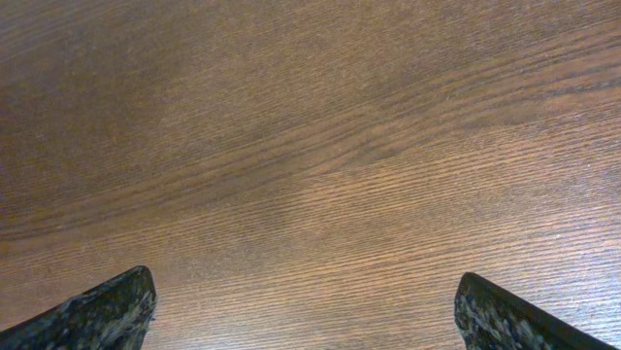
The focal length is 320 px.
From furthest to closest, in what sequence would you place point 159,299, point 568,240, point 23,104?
point 23,104, point 159,299, point 568,240

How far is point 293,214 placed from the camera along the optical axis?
0.202 m

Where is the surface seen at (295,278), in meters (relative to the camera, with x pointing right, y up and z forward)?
(-0.010, -0.064, 0.197)

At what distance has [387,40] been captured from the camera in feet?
0.666

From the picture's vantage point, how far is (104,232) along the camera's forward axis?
9.20 inches

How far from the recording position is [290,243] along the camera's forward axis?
0.200 meters

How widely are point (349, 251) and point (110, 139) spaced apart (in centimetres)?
20.2

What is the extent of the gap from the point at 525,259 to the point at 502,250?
0.012 metres

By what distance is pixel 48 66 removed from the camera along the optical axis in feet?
0.884

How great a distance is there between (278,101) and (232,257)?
0.109 m

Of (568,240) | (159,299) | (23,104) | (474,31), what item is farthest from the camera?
(23,104)

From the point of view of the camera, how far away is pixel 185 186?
223 mm

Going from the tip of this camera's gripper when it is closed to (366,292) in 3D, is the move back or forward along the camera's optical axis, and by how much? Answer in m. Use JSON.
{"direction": "forward", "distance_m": 0.091}

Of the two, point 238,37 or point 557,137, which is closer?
point 557,137

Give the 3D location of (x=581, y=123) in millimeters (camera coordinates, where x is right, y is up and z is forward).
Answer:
(149, 28, 172)

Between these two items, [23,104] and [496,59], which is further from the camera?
[23,104]

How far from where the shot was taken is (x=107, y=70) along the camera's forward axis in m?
0.254

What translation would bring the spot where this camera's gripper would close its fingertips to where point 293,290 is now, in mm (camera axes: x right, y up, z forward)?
(-10, -38, 101)

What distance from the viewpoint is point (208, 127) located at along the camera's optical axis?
0.225 metres

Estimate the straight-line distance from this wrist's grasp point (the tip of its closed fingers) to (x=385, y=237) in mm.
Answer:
103

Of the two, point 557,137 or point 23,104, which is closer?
point 557,137

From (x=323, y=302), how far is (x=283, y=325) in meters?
0.029

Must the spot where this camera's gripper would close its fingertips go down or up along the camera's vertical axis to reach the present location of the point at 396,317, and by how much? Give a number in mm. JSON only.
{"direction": "down", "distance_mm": 48}

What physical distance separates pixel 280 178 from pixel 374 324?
105 mm

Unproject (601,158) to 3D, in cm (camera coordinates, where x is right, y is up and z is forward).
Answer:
(15.6, 0.9, 16.8)

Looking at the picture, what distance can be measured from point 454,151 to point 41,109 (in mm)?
326

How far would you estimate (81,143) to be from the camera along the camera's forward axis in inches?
9.83
